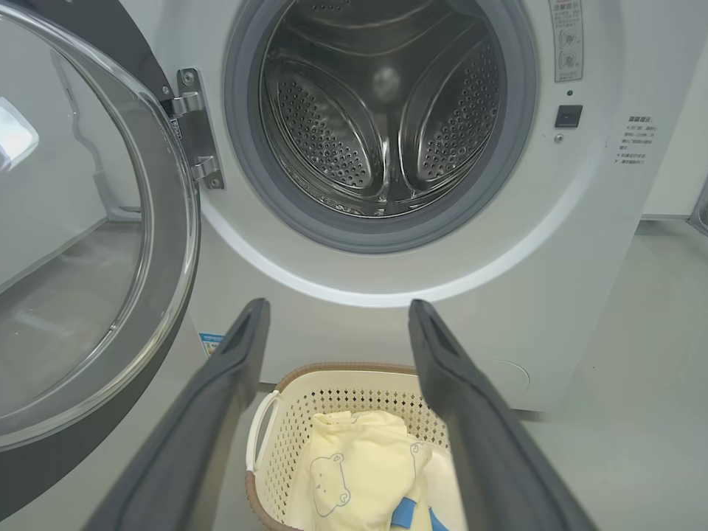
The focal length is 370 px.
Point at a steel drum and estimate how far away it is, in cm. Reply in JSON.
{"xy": [383, 125], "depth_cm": 42.3}
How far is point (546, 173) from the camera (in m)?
0.380
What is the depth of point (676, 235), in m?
1.017
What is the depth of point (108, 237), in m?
0.324
